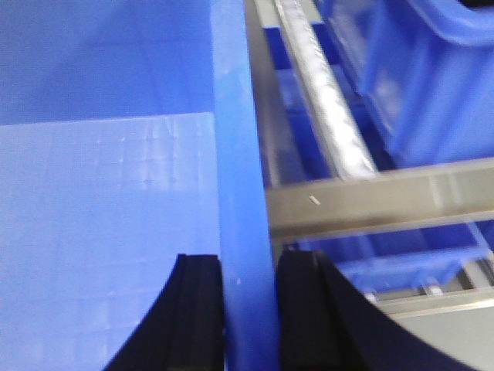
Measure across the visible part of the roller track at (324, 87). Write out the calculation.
Physical span: about 4.6 cm
Edge pixels: (303, 97), (336, 82)
Span in the image = sqrt((336 - 303)^2 + (97 - 82)^2) = 36 px
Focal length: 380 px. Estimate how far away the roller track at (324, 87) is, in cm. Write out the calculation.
Distance from the camera = focal length * physical span / span in the image = 380 * 4.6 / 36 = 48.6 cm
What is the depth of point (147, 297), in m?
0.261
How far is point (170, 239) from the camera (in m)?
0.281
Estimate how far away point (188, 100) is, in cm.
31.4
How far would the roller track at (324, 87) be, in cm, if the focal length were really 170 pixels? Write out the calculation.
Distance from the camera = focal length * physical span / span in the image = 170 * 4.6 / 36 = 21.7 cm
